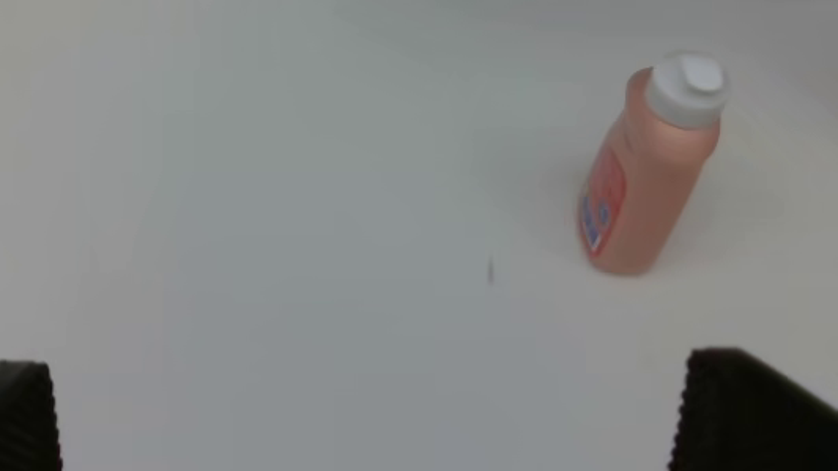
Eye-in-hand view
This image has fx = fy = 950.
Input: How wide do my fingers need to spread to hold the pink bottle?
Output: Around 3.9 cm, I'd say.
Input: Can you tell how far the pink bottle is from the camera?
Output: Maybe 35.5 cm.
